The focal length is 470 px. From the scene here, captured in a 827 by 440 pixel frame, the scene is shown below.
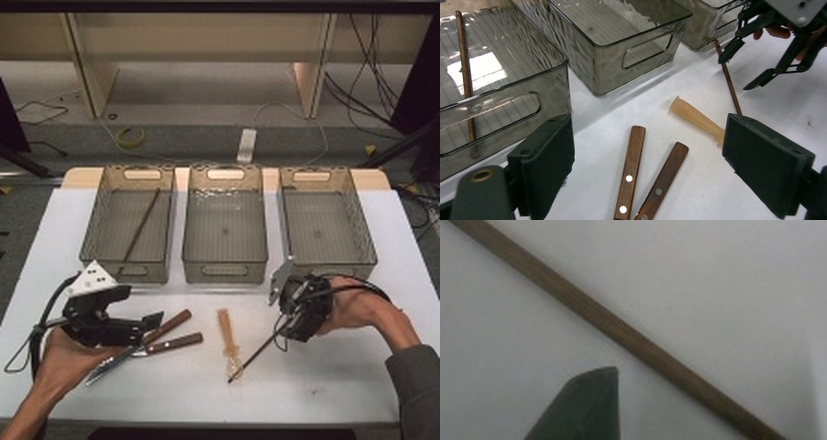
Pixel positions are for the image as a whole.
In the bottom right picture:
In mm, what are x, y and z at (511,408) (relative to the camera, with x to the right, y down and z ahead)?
(-29, 20, 118)

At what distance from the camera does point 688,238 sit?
119 millimetres

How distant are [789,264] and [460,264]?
81 mm

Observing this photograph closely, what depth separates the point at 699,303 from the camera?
4.64 inches

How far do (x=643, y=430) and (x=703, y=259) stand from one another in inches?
1.79

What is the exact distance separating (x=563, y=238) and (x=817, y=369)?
0.236 ft

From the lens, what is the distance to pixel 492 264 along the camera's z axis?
0.120 meters

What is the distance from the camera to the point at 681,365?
0.383 feet

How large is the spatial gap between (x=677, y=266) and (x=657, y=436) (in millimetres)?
43

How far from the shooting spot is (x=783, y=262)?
0.386 feet

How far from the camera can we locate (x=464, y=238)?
0.120 meters

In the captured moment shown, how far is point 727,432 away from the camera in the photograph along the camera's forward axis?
11.6 cm

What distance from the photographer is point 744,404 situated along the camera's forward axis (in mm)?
116

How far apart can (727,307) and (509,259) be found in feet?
0.179

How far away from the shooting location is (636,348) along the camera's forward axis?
0.117 meters

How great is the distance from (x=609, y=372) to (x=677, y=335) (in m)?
0.029

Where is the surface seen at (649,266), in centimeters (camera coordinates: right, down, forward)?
(0.4, -1.6, 11.9)

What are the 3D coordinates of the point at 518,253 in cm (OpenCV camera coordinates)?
(-2.7, -1.8, 11.9)
